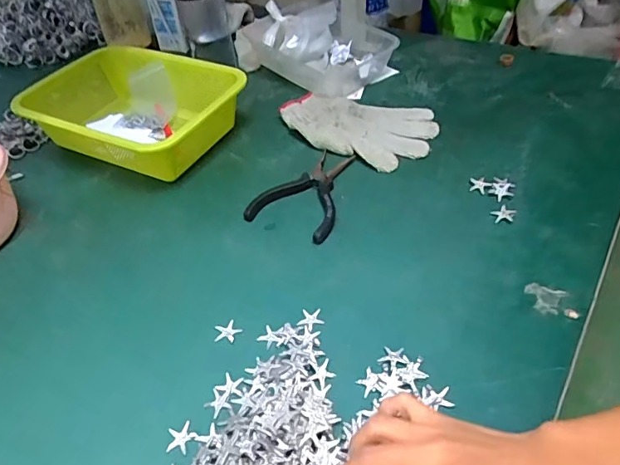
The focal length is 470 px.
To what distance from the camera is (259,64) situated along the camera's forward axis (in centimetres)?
79.8

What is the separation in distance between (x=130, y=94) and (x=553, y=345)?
656mm

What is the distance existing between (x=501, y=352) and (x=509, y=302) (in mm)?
54

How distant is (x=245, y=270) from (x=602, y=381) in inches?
41.53

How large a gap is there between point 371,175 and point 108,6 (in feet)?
1.96

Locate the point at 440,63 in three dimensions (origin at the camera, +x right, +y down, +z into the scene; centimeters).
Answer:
(20.5, -26.6, 76.0)

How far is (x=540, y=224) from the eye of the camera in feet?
1.59

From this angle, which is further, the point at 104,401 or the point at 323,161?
the point at 323,161

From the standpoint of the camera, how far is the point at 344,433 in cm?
34.1

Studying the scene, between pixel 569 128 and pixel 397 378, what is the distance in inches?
16.78

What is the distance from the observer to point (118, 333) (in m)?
0.44

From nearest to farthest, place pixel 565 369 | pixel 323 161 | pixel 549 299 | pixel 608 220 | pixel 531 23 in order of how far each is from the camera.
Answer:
pixel 565 369
pixel 549 299
pixel 608 220
pixel 323 161
pixel 531 23

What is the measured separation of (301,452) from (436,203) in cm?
31.2

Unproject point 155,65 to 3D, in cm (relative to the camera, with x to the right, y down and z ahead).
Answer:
(-22.5, -24.3, 69.2)

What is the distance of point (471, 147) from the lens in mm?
591

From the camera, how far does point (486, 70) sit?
724 millimetres

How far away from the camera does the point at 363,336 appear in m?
0.41

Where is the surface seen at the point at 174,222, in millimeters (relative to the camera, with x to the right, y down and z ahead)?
(-152, -11, 528)

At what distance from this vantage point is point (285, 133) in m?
0.65

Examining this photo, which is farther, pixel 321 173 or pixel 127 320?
pixel 321 173

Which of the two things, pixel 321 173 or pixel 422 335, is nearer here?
pixel 422 335

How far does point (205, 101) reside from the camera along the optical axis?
67.7 cm

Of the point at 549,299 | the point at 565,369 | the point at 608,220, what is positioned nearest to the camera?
the point at 565,369
